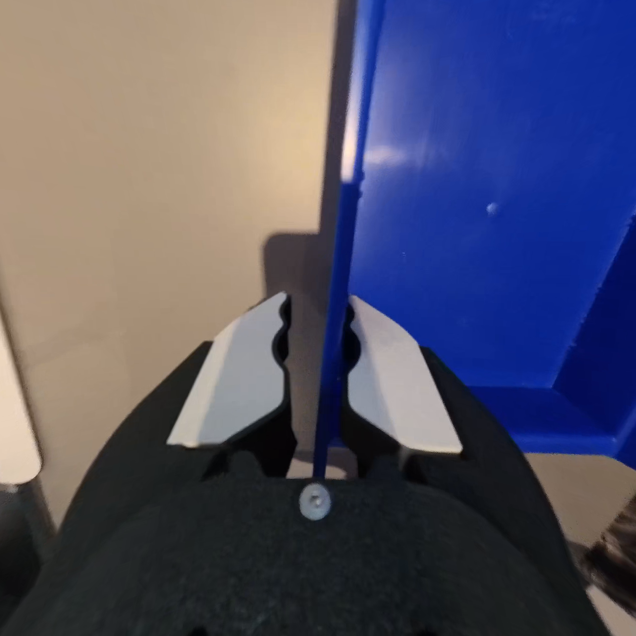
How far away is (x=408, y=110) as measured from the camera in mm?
146

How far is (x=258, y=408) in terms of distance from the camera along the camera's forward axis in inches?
2.78

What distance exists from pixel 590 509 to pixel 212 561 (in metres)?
0.421

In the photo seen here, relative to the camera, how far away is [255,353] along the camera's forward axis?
8.9cm

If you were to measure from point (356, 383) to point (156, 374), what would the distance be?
0.183 meters

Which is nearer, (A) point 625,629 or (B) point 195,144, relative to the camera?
(B) point 195,144

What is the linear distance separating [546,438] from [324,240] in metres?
0.196

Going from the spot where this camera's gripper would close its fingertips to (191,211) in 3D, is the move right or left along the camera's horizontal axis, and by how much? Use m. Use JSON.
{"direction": "left", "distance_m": 0.075}

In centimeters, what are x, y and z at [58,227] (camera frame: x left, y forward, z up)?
(15.6, 16.1, 5.4)

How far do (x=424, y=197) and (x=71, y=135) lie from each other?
0.200 m

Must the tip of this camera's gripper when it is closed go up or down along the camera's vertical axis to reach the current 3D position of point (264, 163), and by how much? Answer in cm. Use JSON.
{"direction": "up", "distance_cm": 7.8}

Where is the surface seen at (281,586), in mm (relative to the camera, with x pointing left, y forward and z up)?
(5, 40, -40)

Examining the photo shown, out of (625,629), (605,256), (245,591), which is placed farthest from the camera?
(625,629)

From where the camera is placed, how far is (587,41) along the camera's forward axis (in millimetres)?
137

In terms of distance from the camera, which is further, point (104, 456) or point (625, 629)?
point (625, 629)

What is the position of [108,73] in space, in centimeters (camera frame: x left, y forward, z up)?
(10.6, 13.4, 12.3)

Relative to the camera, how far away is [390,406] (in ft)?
0.236

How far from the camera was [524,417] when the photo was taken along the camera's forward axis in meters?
0.190

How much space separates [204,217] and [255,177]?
0.039m

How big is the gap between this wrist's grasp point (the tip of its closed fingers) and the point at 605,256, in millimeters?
201

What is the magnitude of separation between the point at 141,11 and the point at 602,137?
25.2cm

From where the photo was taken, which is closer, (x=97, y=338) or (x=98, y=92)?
(x=98, y=92)

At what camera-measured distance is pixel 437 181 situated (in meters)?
0.159

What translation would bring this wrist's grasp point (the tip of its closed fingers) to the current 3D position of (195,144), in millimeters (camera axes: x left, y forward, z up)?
(67, 4, 86)

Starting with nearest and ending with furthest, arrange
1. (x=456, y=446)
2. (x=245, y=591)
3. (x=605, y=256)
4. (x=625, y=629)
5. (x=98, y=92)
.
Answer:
1. (x=245, y=591)
2. (x=456, y=446)
3. (x=98, y=92)
4. (x=605, y=256)
5. (x=625, y=629)

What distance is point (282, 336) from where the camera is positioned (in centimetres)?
9.9

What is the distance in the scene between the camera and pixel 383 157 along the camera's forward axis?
0.504ft
